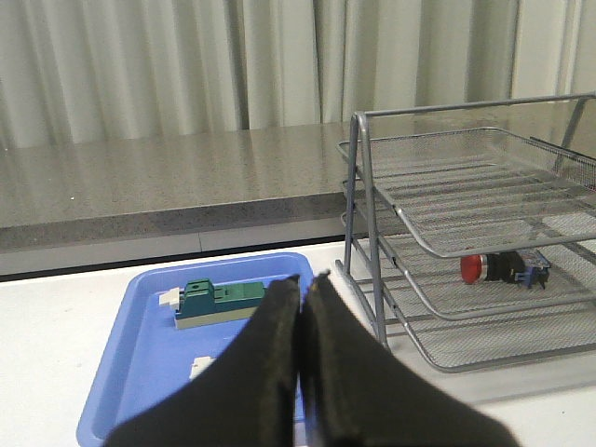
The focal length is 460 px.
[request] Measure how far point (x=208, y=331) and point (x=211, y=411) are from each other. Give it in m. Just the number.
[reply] 0.545
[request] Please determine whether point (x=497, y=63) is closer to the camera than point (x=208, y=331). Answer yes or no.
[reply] no
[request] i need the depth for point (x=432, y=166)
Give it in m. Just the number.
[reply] 0.681
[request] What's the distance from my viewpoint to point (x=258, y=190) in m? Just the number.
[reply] 0.805
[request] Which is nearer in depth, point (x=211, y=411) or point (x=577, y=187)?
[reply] point (x=211, y=411)
